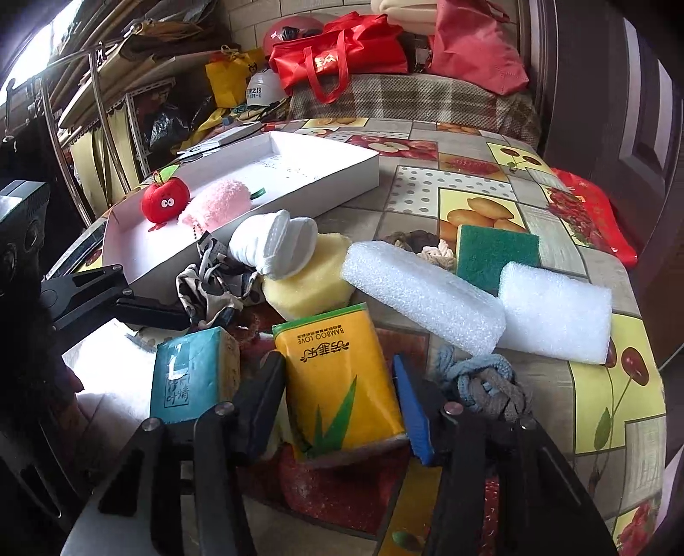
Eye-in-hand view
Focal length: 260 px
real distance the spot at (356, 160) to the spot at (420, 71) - 614 millimetres
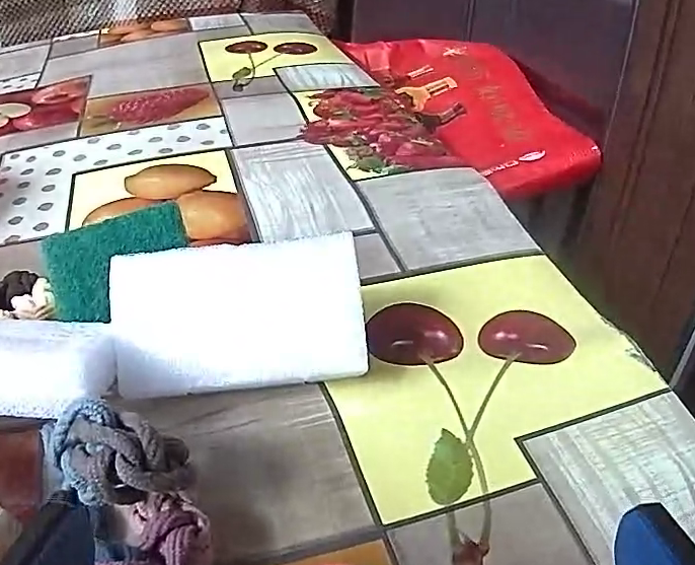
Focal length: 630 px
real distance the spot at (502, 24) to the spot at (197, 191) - 592 millimetres
